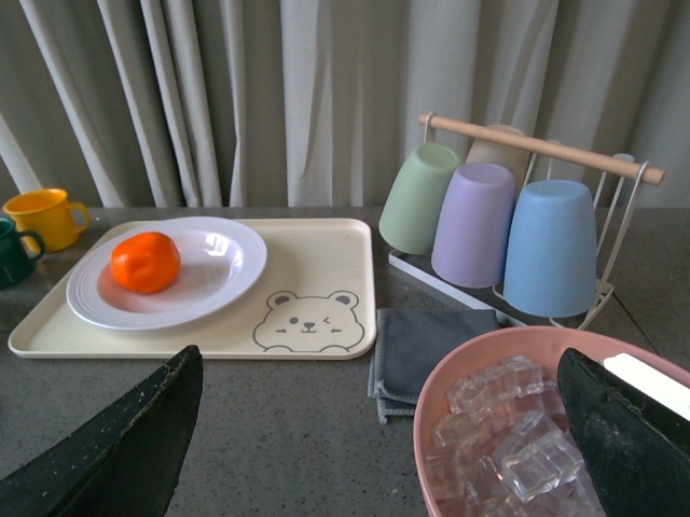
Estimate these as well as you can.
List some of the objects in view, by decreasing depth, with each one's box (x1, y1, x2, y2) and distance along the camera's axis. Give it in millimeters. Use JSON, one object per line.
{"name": "yellow mug", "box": [3, 188, 89, 252], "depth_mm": 587}
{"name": "white plate", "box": [66, 216, 267, 331], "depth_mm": 554}
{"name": "green cup", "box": [0, 218, 45, 290], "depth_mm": 532}
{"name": "cream bear tray", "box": [9, 219, 376, 360], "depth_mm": 493}
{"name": "orange persimmon", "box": [110, 232, 181, 294], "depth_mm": 469}
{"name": "green cup", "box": [378, 142, 460, 255], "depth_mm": 450}
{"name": "dark gray cloth", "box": [368, 308, 500, 423], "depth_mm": 412}
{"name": "purple cup", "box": [431, 163, 515, 288], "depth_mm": 396}
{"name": "blue cup", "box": [503, 180, 597, 318], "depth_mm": 356}
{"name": "pink bowl", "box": [413, 326, 690, 517], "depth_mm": 308}
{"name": "clear plastic cube", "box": [499, 354, 547, 396], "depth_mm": 292}
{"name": "clear plastic cube", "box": [469, 364, 518, 403], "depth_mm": 291}
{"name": "clear plastic cube", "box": [431, 414, 478, 449], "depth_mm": 274}
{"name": "white rectangular object", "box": [602, 353, 690, 420], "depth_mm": 269}
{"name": "clear plastic cube", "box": [460, 457, 508, 507], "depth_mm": 254}
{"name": "clear plastic cube", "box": [535, 431, 584, 484], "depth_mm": 253}
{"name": "clear plastic cube", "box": [424, 456, 465, 500], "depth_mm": 252}
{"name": "clear plastic cube", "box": [501, 444, 558, 503], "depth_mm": 252}

